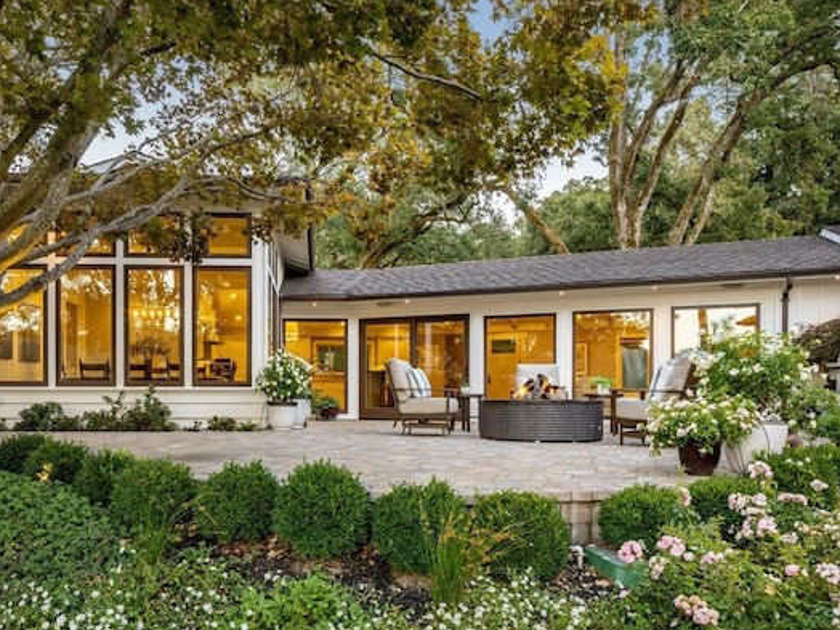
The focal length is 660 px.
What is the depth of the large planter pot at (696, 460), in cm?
526.2
